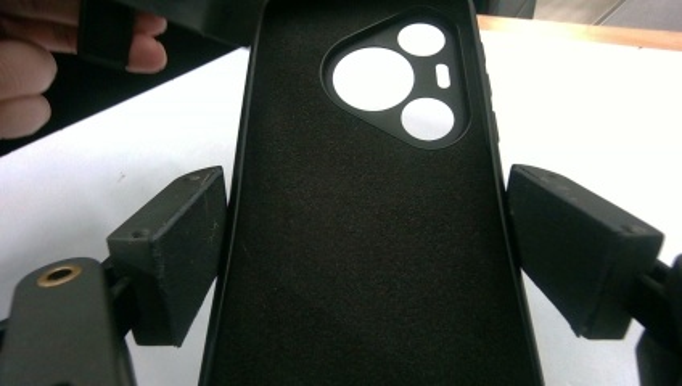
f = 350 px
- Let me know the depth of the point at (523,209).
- roughly 82 mm
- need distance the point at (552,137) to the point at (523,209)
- roughly 180 mm
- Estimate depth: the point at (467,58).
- roughly 106 mm
